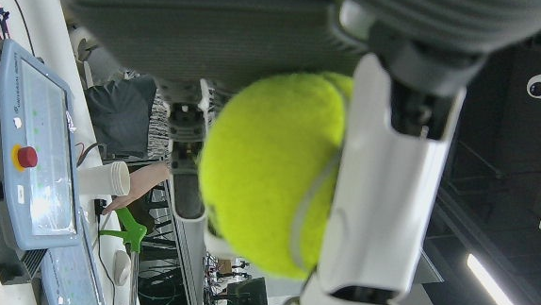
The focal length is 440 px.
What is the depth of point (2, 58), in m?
0.590
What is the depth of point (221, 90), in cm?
10.6
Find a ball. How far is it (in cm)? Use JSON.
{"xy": [267, 174], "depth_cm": 10.0}
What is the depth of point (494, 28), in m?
0.062
